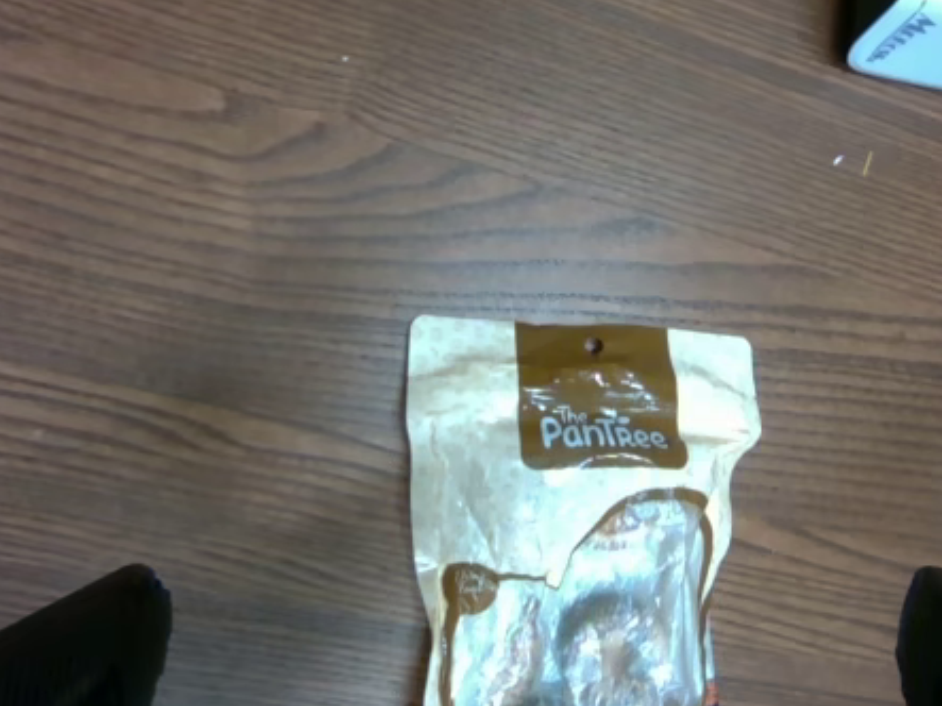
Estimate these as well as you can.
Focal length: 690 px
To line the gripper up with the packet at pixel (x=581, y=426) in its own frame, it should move 1 inch right and 3 inches down.
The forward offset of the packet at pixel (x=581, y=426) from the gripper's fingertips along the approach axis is 7 inches.
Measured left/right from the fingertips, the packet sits 1 inch right.
